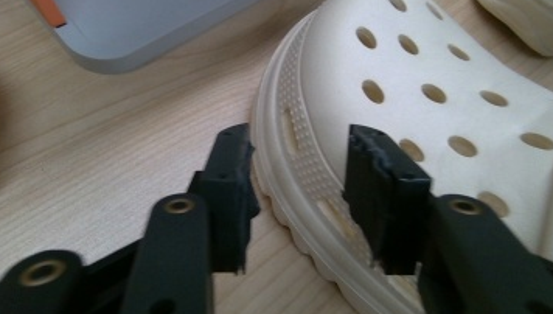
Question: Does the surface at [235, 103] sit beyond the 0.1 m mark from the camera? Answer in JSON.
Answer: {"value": true}

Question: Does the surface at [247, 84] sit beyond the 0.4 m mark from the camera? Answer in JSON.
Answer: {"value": false}

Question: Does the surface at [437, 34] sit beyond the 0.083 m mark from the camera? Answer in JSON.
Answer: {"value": true}

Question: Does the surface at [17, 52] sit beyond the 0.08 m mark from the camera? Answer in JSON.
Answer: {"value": true}

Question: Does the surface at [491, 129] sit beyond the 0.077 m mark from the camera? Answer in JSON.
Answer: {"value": true}

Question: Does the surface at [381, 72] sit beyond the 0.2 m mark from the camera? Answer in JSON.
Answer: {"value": false}

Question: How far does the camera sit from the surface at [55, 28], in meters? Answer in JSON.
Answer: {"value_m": 0.156}

